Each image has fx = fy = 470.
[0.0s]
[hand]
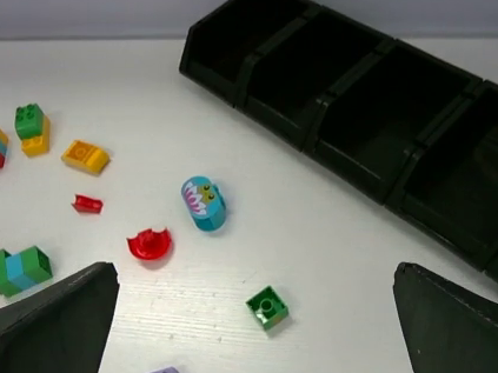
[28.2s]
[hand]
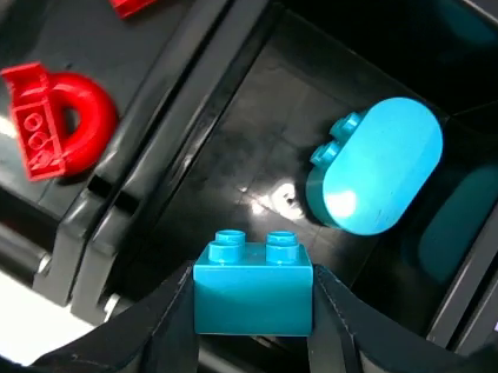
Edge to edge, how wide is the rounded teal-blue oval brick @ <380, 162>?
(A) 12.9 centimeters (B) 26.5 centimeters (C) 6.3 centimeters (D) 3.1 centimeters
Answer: (C)
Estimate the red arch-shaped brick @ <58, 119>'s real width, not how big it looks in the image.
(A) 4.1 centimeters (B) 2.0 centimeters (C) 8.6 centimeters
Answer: (A)
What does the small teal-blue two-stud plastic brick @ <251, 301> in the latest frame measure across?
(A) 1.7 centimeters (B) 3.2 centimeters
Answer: (B)
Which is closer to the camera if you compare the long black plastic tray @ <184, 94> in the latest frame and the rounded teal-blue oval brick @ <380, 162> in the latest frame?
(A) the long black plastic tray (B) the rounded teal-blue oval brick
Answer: (A)
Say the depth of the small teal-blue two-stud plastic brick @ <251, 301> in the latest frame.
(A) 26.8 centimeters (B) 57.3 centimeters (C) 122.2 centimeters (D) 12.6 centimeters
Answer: (D)
